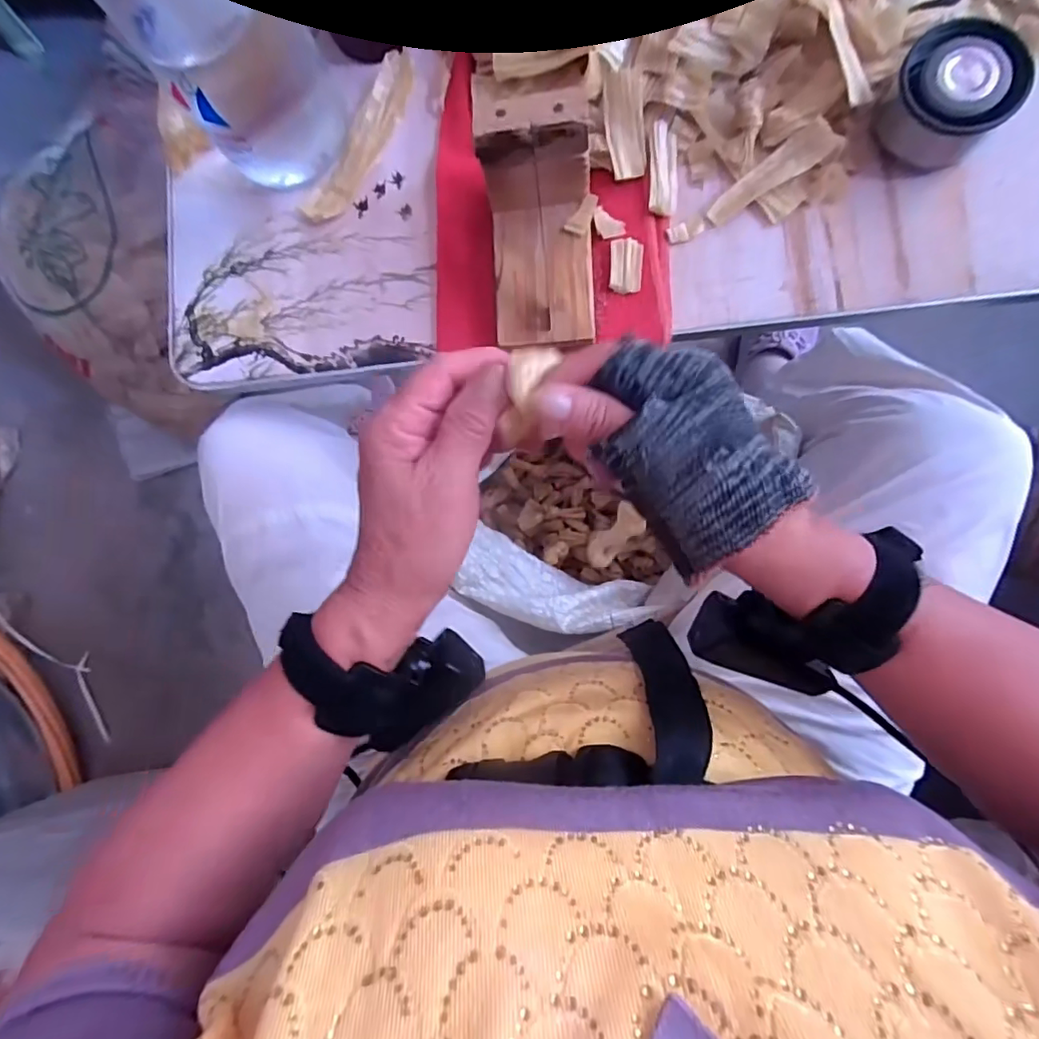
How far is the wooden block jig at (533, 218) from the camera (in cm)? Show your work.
Opposite edges: (531, 77), (540, 345)
True size ≈ 15.1 cm
Size in the image = √((540 − 531)² + (345 − 77)²) = 268 px
Focal length ≈ 550 px
Depth = focal length × true size ÷ size in the image = 550 × 15.1 ÷ 268 = 31.0 cm
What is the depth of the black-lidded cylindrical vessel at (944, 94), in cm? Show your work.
Opposite edges: (882, 150), (1017, 34)
True size ≈ 10.1 cm
Size in the image = √((1017 − 882)² + (150 − 34)²) = 178 px
Depth = focal length × true size ÷ size in the image = 550 × 10.1 ÷ 178 = 31.2 cm
